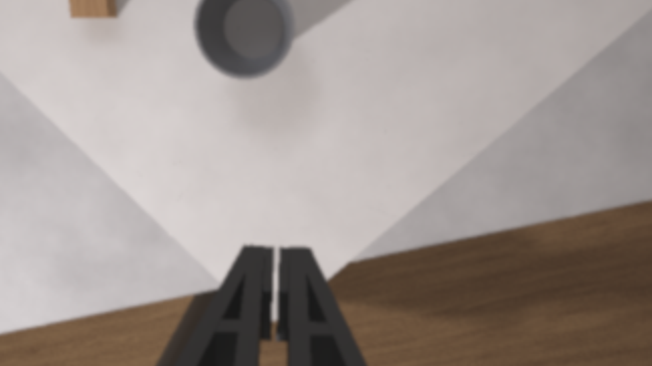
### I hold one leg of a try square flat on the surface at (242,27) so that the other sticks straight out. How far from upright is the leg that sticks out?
roughly 0°

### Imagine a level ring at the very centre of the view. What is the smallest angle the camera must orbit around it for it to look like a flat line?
roughly 75°

